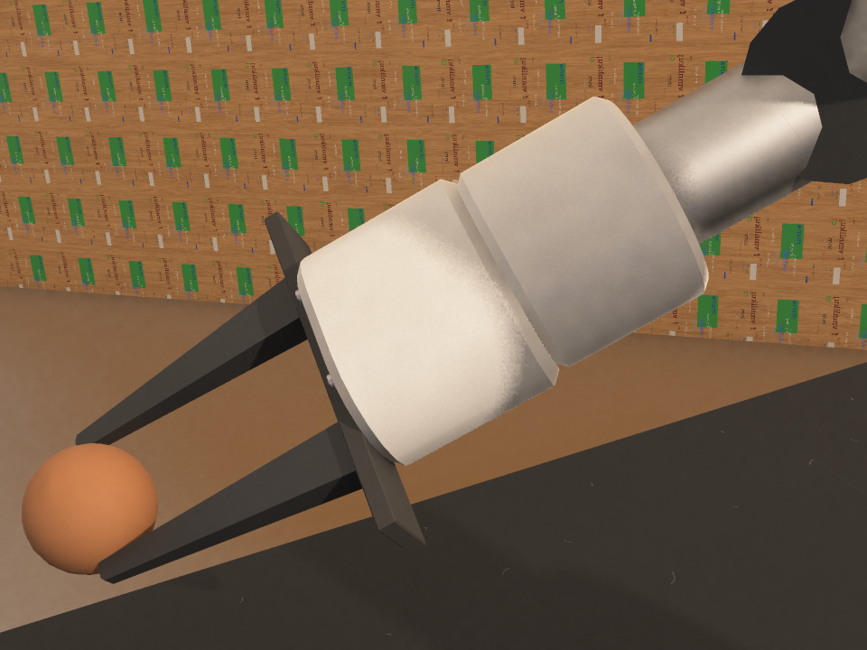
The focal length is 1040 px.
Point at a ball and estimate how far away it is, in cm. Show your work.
Location: (88, 506)
Endpoints: (49, 459), (121, 548)
Apparent span = √((121 - 49)² + (548 - 459)²) = 114 px
Real span ≈ 3.7 cm
Distance = focal length × real span / apparent span = 1040 × 3.7 / 114 = 33.8 cm
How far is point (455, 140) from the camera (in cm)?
285.6
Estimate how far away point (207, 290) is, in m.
3.32
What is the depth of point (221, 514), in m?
0.32
